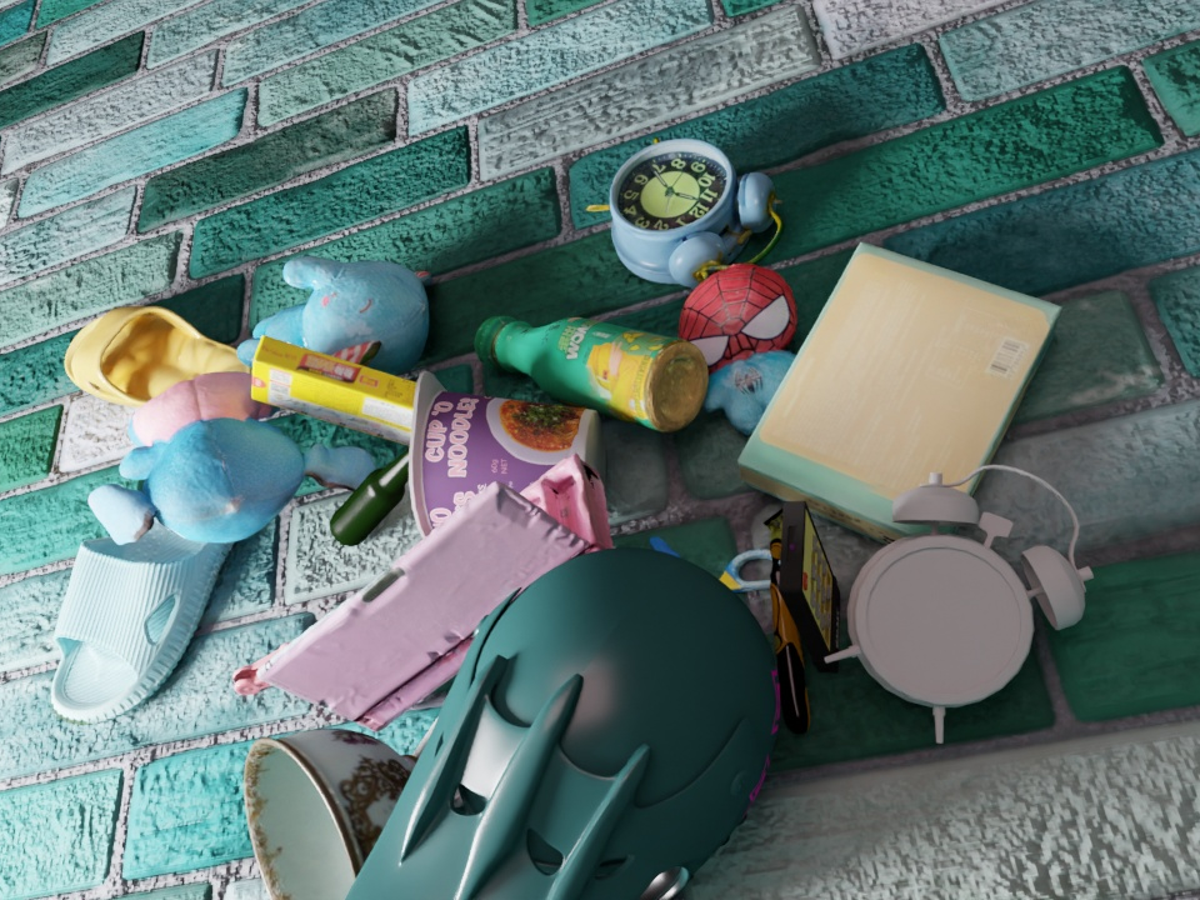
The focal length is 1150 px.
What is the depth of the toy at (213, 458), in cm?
93.6
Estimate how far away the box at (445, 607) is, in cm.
76.2
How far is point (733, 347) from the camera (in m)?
0.815
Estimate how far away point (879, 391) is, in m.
0.752
